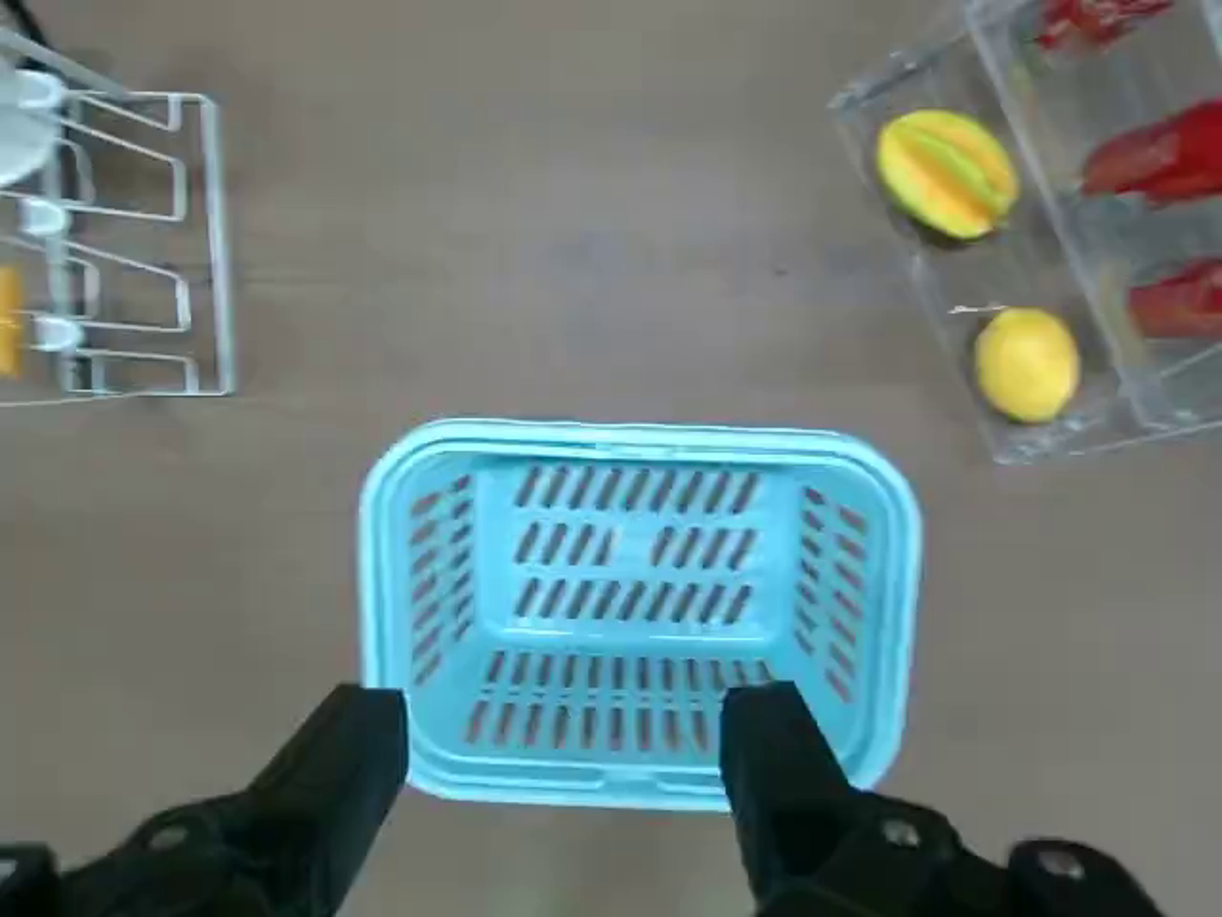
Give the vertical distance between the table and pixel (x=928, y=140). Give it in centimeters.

5.8 cm

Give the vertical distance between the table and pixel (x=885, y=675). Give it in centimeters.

17.6 cm

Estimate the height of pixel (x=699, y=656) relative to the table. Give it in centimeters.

1.7 cm

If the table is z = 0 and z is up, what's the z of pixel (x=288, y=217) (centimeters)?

0.0 cm

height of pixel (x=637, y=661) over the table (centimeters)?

2.6 cm

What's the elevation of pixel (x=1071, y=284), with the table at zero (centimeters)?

0.0 cm

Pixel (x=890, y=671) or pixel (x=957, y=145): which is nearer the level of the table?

Pixel (x=957, y=145)

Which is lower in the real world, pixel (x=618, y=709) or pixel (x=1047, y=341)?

Pixel (x=1047, y=341)

